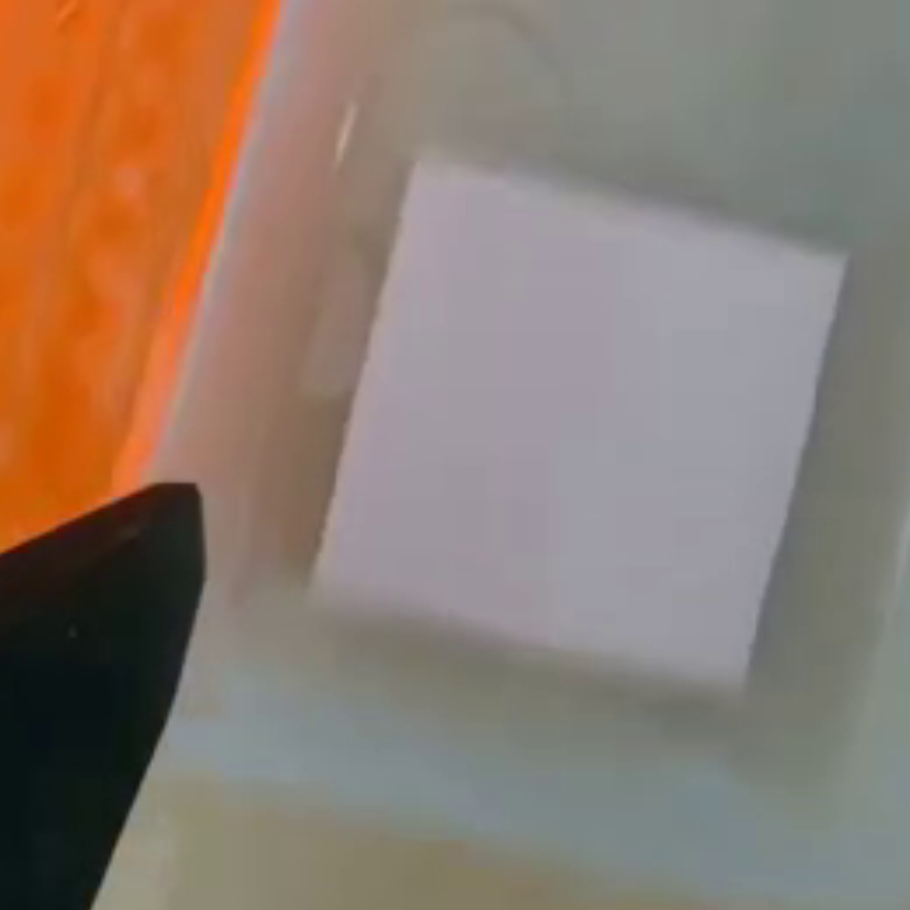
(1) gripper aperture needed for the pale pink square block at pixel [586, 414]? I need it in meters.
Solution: 0.078
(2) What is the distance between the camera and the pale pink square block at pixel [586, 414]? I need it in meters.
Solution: 0.199
